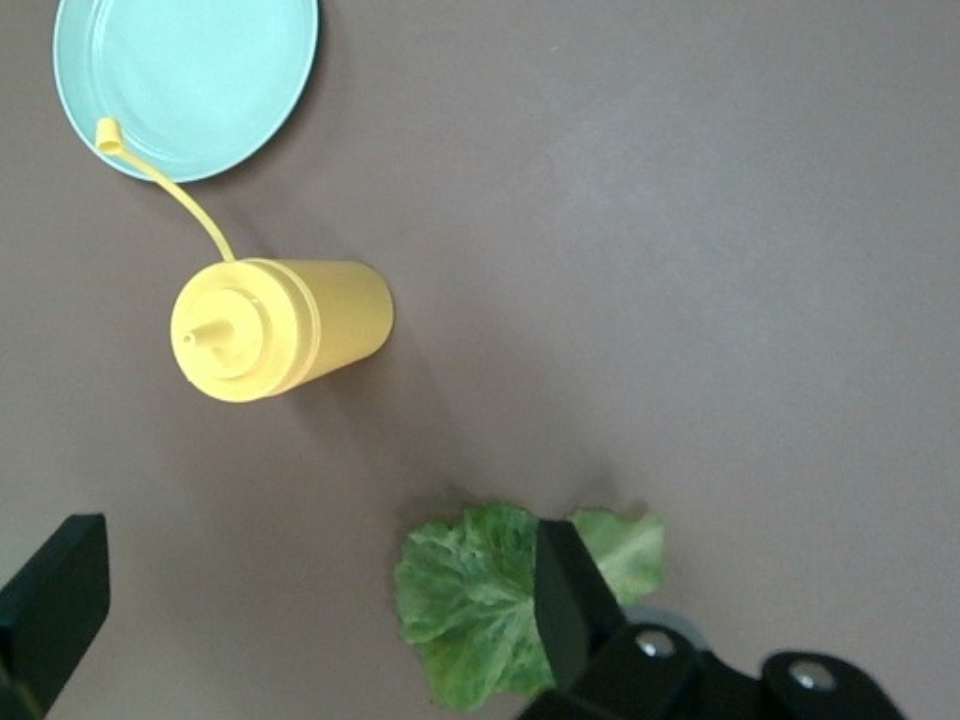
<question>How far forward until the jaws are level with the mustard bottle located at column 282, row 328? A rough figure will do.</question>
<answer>15 centimetres</answer>
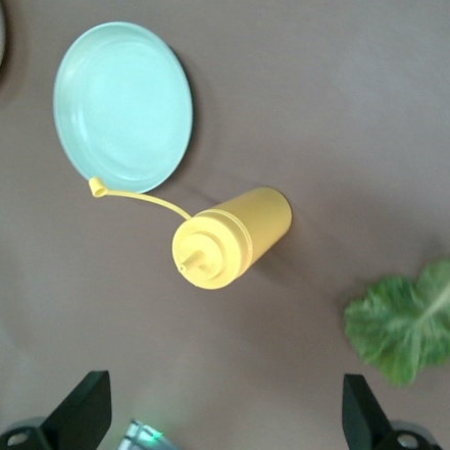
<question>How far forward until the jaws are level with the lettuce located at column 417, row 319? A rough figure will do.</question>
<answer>25 centimetres</answer>
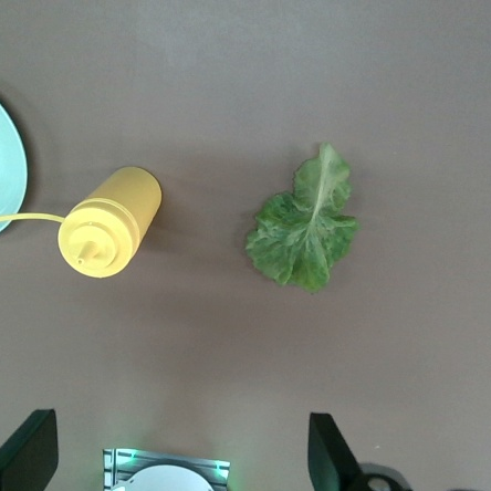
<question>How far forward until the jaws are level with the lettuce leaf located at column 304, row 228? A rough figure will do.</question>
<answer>33 centimetres</answer>
